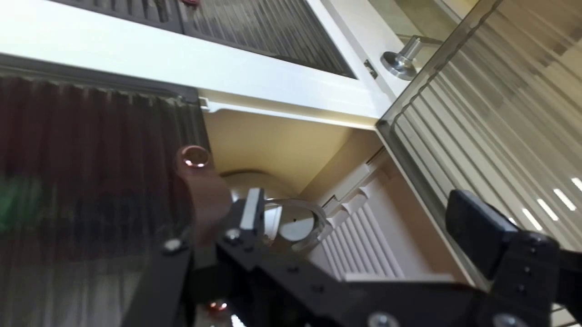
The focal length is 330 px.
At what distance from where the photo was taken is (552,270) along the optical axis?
0.309 ft

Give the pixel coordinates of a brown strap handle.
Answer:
(202,190)

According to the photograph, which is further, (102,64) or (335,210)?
(335,210)

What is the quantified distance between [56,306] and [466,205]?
0.581ft

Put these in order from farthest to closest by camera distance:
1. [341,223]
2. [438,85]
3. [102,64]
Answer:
[341,223]
[438,85]
[102,64]

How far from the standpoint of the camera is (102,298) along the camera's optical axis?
14.4cm

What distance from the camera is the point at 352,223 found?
1.365 feet

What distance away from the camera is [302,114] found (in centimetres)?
29.2

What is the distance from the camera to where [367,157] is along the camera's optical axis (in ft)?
1.27

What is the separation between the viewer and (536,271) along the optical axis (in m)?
0.09

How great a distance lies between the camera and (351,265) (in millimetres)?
415

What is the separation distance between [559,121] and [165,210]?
0.26m

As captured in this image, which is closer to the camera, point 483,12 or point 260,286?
point 260,286

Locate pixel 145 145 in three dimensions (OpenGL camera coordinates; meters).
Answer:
(-0.085, 0.011, -0.196)

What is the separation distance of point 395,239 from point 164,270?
0.31m

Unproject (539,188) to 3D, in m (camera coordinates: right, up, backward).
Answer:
(0.177, -0.017, -0.237)

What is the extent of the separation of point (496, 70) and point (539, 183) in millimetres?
89

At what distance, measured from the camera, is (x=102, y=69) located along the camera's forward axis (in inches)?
8.04
